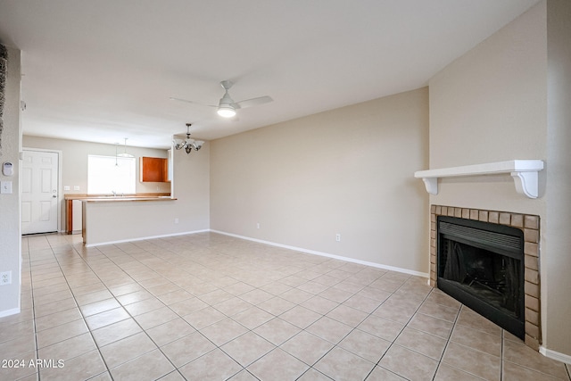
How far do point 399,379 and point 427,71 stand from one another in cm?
299

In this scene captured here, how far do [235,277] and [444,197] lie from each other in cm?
276

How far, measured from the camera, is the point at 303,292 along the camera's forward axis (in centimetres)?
296

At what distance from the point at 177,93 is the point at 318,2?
2.41m

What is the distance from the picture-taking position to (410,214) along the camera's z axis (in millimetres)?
3490

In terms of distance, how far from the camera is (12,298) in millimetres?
2389

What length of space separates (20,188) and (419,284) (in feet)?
14.7

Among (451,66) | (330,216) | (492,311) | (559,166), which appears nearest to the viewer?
(559,166)

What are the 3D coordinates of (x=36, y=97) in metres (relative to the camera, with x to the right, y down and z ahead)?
(-3.53, -1.31, 3.61)

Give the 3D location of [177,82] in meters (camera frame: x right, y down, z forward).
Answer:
(-1.34, -1.33, 3.16)

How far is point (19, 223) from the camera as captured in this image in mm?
2418

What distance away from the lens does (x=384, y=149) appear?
372 centimetres

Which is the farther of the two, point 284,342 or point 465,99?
point 465,99

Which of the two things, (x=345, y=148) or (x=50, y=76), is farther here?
(x=345, y=148)

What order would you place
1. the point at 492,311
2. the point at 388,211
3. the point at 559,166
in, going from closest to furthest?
1. the point at 559,166
2. the point at 492,311
3. the point at 388,211

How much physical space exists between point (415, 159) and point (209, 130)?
14.2 ft

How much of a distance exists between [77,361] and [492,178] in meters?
3.55

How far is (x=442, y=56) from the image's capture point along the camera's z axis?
2586 millimetres

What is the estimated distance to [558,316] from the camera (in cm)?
180

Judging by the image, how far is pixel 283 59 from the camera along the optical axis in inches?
103

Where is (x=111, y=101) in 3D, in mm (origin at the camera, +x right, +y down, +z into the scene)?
(-2573, -1323, 3787)

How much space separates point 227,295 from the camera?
2846 millimetres

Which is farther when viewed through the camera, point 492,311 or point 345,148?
point 345,148
